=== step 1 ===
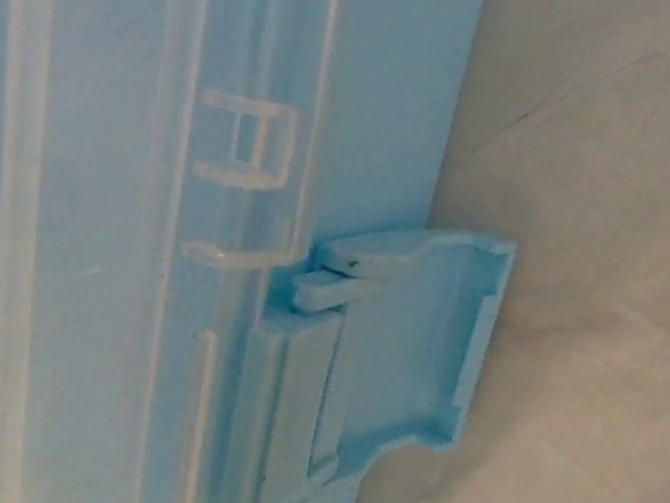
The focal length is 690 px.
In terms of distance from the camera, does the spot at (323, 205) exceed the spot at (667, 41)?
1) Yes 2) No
2
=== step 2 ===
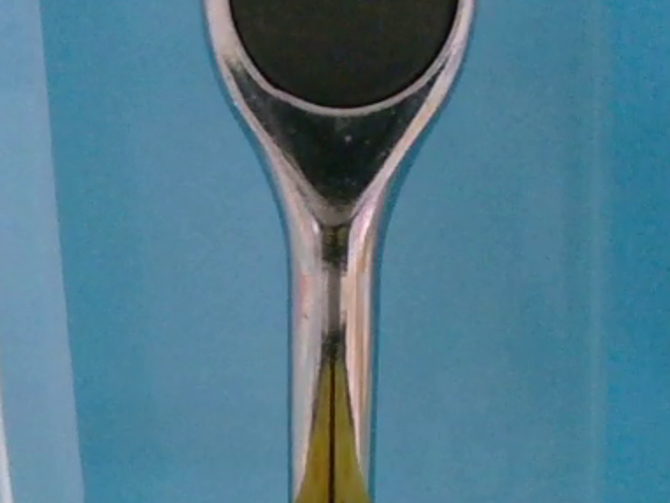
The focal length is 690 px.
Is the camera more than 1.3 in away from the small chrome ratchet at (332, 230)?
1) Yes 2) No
1
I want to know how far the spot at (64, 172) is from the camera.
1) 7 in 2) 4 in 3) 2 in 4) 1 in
1
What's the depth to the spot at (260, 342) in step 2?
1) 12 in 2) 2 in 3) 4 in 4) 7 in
4
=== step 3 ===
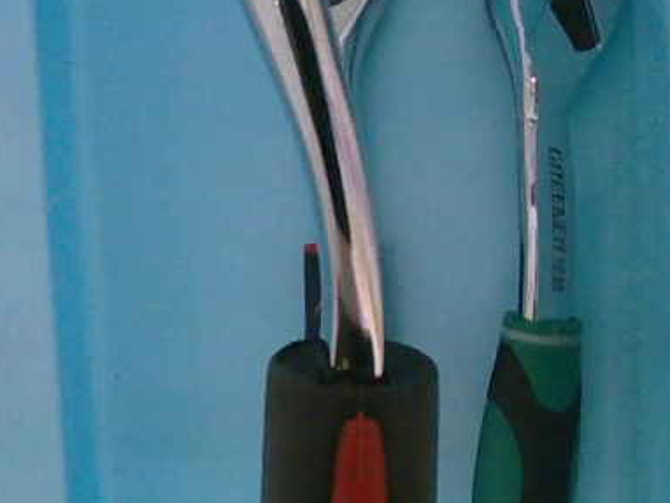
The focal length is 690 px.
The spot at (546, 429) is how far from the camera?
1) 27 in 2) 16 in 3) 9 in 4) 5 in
4
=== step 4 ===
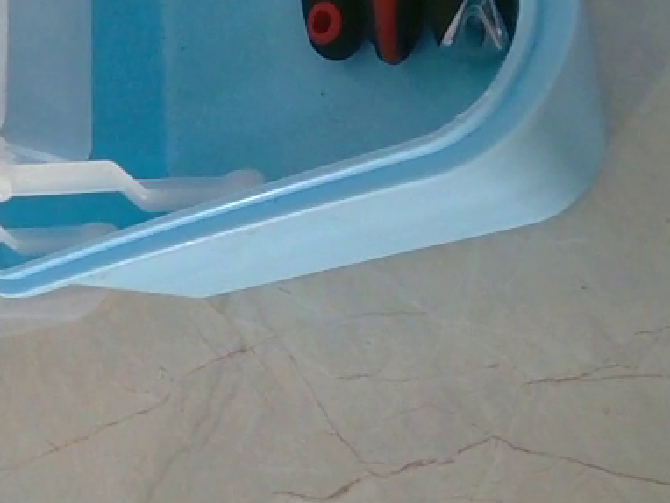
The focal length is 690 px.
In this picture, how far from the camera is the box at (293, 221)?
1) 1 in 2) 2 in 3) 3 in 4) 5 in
4
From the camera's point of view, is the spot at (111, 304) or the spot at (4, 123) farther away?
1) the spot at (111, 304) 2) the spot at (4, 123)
1
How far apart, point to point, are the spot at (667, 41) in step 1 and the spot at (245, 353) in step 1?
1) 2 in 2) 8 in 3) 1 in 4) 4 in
4
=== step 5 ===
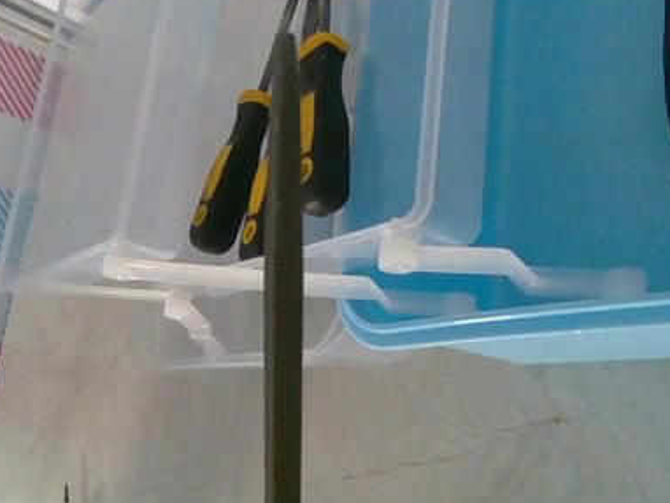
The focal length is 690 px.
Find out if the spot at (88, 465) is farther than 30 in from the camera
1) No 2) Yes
1
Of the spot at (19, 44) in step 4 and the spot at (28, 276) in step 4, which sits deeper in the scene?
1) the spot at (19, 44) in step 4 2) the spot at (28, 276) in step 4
2
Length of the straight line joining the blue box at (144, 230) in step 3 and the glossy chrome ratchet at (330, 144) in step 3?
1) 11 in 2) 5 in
2
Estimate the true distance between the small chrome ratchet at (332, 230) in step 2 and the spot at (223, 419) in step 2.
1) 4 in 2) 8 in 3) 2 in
1
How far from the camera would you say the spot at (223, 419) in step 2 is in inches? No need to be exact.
7 in.
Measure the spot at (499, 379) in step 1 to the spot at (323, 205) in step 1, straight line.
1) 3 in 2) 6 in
1
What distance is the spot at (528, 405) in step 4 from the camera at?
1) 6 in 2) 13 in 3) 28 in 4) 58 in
1
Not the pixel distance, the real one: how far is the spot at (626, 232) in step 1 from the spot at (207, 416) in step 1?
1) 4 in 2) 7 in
1
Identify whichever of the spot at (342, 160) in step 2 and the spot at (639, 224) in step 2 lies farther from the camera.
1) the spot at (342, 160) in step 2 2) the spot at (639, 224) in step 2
2
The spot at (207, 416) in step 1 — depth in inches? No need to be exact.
3 in.
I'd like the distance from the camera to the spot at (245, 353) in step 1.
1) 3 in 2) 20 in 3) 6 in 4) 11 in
1
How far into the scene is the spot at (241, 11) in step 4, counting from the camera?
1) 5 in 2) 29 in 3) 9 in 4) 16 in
3
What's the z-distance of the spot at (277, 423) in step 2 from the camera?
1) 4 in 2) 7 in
2
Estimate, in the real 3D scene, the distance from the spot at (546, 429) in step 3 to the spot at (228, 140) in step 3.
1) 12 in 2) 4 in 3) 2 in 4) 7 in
2
